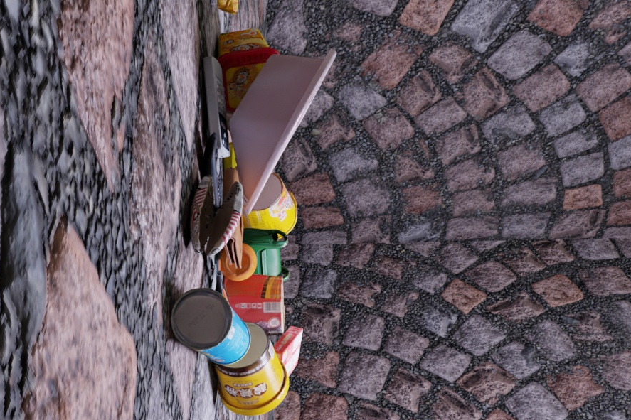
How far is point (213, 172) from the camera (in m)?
0.96
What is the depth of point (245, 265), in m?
1.13
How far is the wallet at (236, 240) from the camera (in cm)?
105.3
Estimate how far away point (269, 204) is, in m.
1.38
